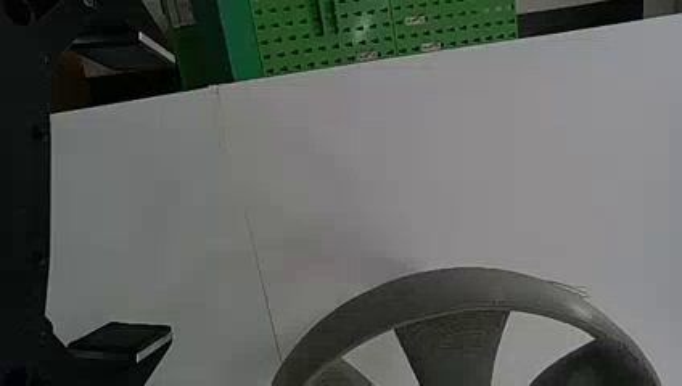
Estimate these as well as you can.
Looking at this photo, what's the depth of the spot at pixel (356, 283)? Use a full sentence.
The spot at pixel (356, 283) appears at a camera distance of 0.465m.
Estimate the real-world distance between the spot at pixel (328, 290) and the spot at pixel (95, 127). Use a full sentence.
The distance from the spot at pixel (328, 290) to the spot at pixel (95, 127) is 0.341m.
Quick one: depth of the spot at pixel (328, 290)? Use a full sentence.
The distance from the camera to the spot at pixel (328, 290) is 0.461m.
